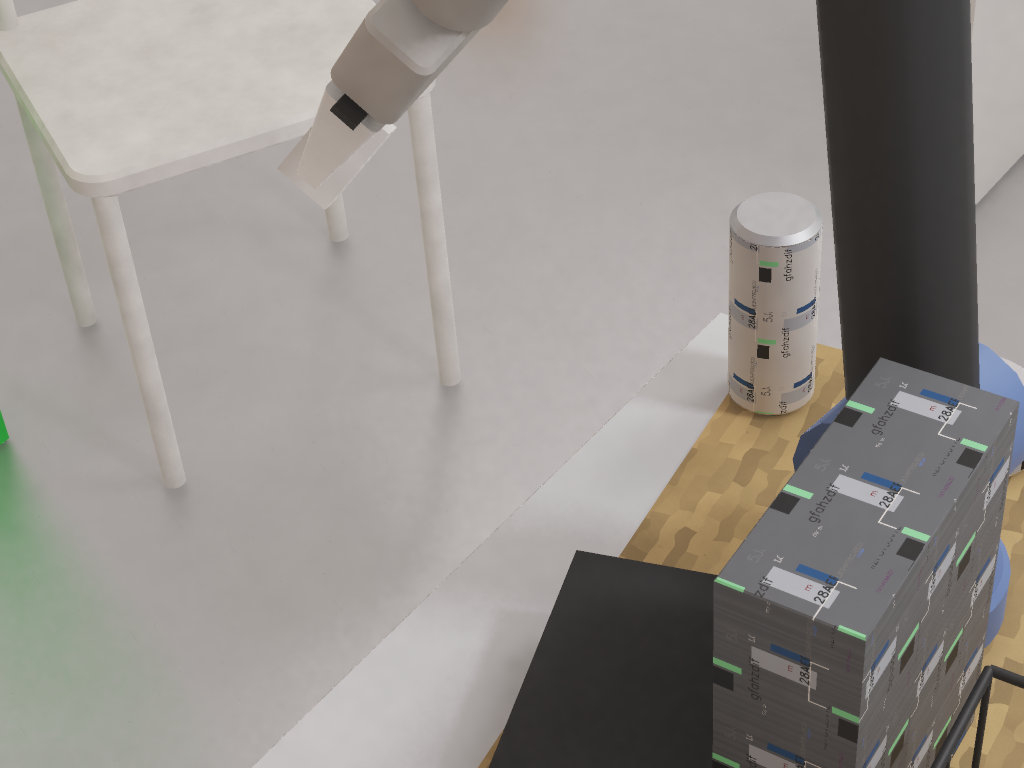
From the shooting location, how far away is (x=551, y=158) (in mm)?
2803

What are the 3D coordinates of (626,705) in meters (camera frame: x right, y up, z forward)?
(0.056, -0.156, 0.897)

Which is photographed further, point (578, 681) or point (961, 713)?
point (578, 681)

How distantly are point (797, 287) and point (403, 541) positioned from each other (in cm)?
118.6

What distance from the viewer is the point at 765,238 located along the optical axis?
1045 millimetres

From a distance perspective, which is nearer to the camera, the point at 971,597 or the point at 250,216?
the point at 971,597

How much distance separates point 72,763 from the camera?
6.436 feet

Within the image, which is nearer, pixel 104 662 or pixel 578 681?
pixel 578 681

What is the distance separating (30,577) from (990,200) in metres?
1.423

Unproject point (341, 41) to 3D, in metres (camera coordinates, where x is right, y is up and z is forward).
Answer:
(-0.202, 0.405, 2.185)

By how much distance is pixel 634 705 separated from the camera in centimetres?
89.6

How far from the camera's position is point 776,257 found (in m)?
1.048

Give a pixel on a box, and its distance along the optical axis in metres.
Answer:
[866,583], 0.725 metres

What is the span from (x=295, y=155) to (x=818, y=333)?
1396 mm

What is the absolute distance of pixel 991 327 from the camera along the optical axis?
2.422 meters

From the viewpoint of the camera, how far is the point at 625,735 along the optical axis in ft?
2.896

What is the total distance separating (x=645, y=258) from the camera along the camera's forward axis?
101.96 inches

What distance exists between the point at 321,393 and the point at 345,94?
1408 millimetres
